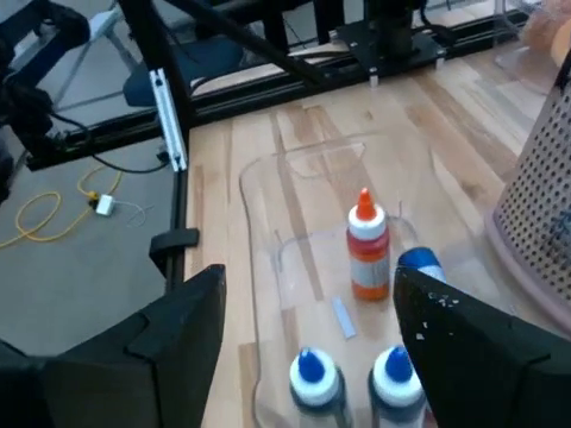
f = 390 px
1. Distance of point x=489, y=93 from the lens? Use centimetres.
55.1 cm
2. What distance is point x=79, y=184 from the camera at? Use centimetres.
221.3 cm
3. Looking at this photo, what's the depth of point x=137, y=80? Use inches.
64.1 in
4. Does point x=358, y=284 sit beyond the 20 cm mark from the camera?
yes
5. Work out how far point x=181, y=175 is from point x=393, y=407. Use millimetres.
435 mm
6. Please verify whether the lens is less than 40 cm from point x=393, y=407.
yes
